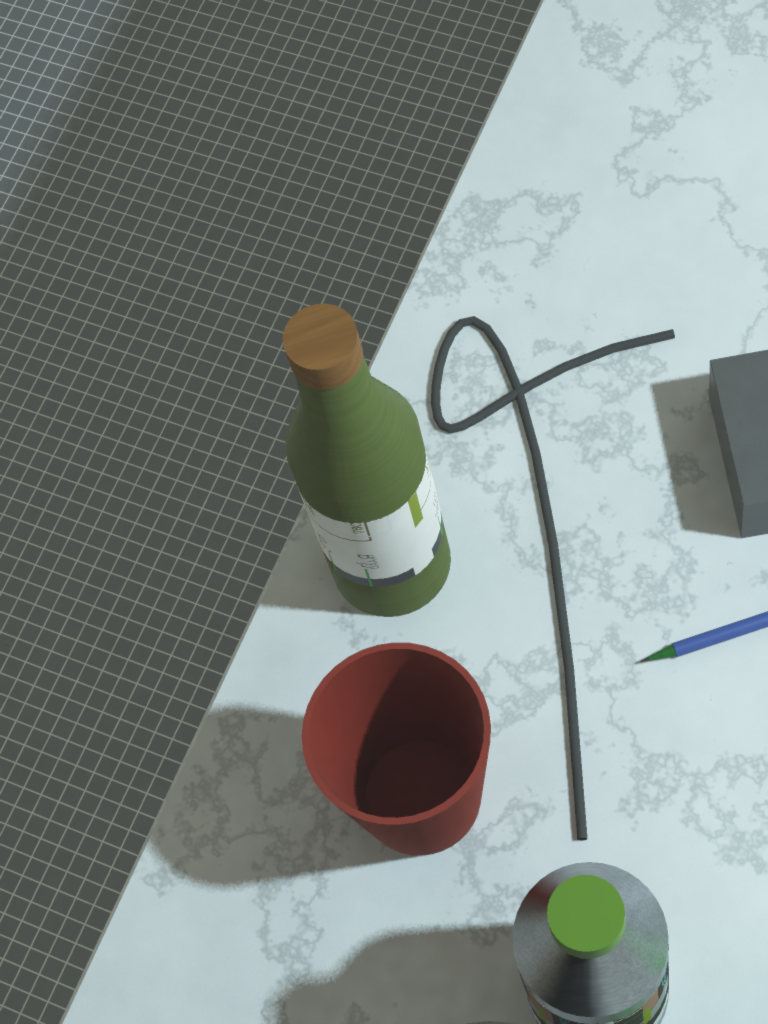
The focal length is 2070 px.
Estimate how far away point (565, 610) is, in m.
1.005
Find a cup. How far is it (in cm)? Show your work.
Pixel: (400, 745)
Opposite edges: (325, 677), (480, 800)
Apparent span = sqrt((480 - 325)**2 + (800 - 677)**2) = 198 px
True span ~ 9.0 cm
Depth = focal length * true span / apparent span = 2070 * 9.0 / 198 = 94.1 cm
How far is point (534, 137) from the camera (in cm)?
112.3
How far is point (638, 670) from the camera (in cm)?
99.2
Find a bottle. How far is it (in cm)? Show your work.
Pixel: (362, 470)
Opposite edges: (294, 476), (423, 442)
Apparent span = sqrt((423 - 294)**2 + (476 - 442)**2) = 133 px
True span ~ 5.8 cm
Depth = focal length * true span / apparent span = 2070 * 5.8 / 133 = 90.3 cm
